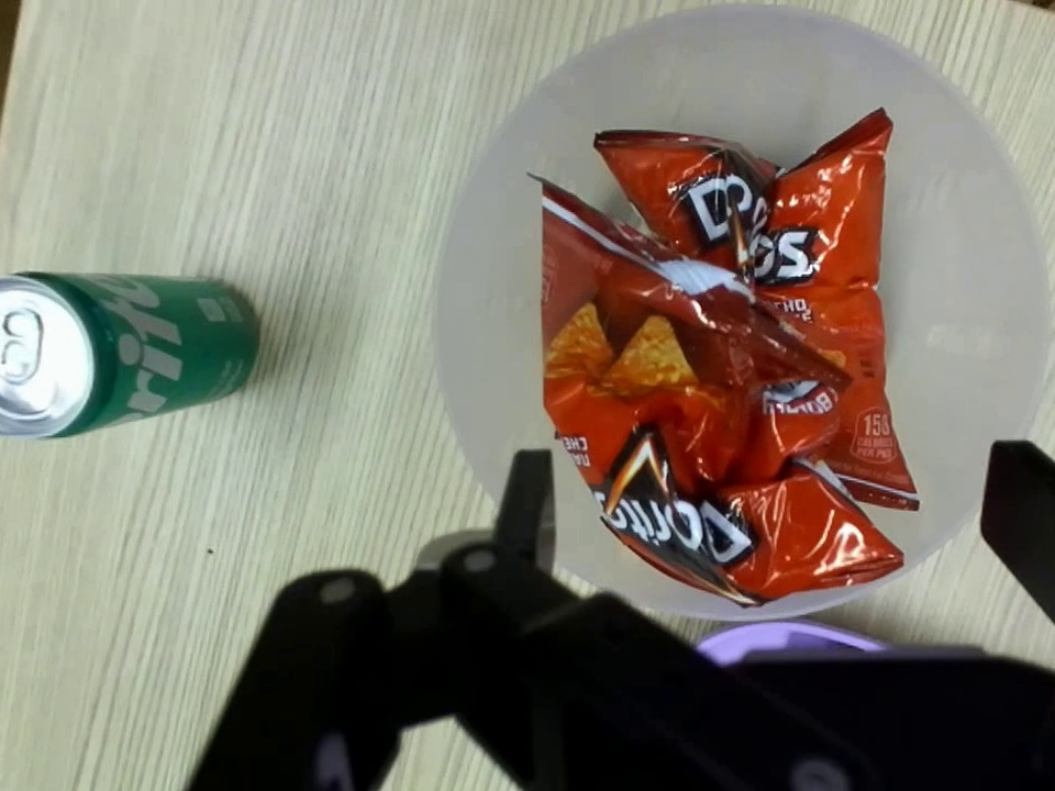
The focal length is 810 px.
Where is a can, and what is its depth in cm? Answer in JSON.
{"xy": [77, 353], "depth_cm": 26.3}
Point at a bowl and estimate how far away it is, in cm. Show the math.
Pixel: (766, 78)
Endpoints: (435, 313), (1047, 313)
Size in the image = 1047 - 435 = 612 px
Actual size ≈ 20.8 cm
Depth = focal length × actual size / size in the image = 810 × 20.8 / 612 = 27.5 cm
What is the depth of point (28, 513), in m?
0.39
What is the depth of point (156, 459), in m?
0.38
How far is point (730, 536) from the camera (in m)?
0.24
